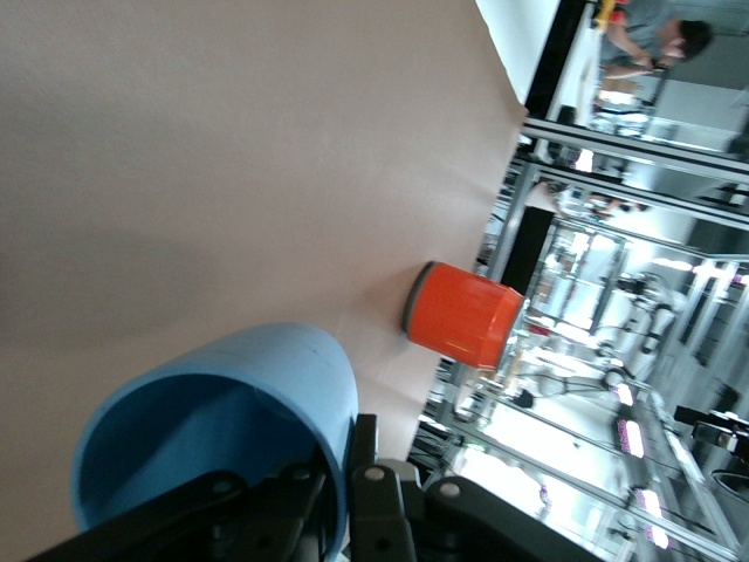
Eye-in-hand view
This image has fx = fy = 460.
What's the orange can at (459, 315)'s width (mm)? Maybe 200mm.
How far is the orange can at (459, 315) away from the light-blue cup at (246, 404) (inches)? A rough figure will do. About 26in.
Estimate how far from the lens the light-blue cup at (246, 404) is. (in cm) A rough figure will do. Approximately 21cm.
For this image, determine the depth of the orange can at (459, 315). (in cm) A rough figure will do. 85cm.
